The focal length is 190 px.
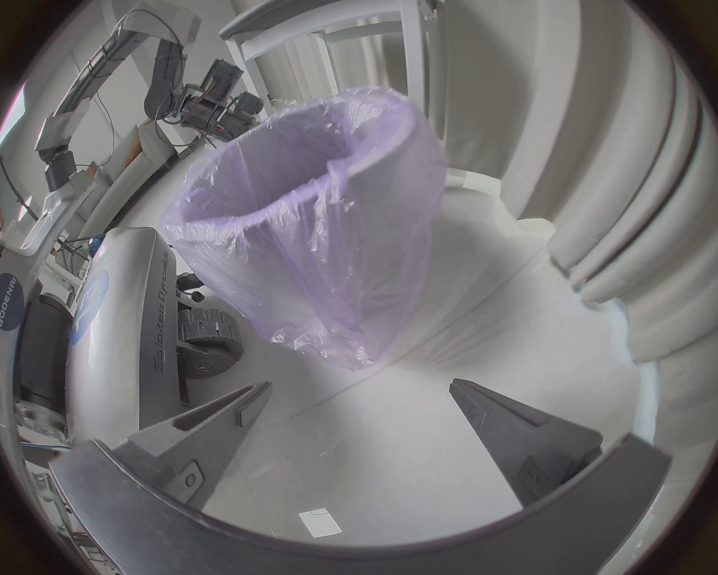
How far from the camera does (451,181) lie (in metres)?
0.41

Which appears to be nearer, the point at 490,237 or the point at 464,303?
the point at 464,303

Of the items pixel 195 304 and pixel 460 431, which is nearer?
pixel 460 431

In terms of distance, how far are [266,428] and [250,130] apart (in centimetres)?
43.4

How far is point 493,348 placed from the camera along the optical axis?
24.4 cm

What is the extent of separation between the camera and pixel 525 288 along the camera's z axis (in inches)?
10.56

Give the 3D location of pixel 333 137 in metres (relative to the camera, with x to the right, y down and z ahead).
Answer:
(-0.034, -0.207, 0.225)

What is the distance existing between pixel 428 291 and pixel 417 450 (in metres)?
0.24

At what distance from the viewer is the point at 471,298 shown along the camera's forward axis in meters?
0.28

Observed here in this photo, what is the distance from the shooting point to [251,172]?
0.715 feet

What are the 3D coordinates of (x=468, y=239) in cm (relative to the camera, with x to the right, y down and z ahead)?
(20.9, -9.2, 33.1)

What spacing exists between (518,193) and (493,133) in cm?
14.5

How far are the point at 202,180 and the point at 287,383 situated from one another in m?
0.30

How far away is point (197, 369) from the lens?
0.23 m

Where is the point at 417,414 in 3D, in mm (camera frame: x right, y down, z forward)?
(81, 172, 229)

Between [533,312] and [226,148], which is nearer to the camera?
[226,148]

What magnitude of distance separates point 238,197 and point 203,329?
0.18 m

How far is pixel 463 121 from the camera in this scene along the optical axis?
294 mm

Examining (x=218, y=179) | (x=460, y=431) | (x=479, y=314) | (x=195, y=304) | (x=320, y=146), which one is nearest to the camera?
(x=218, y=179)

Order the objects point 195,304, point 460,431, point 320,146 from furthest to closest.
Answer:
point 195,304 → point 320,146 → point 460,431

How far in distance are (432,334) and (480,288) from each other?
11.5 cm

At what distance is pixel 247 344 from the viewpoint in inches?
12.46

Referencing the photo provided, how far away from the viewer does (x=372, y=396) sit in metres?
0.25
